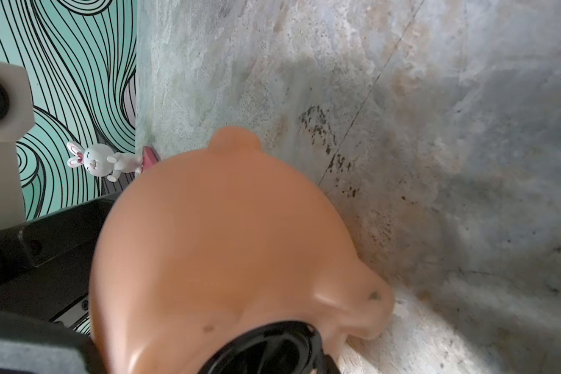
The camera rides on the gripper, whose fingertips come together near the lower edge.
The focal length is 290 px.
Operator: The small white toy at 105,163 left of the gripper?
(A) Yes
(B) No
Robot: (A) Yes
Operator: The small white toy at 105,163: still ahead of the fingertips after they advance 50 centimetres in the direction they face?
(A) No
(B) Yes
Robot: (A) No
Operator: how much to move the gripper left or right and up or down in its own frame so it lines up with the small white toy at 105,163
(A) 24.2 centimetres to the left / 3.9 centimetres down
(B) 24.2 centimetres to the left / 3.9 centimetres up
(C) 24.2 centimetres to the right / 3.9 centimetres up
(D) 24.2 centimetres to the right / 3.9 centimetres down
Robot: (A) 24.2 centimetres to the left / 3.9 centimetres down
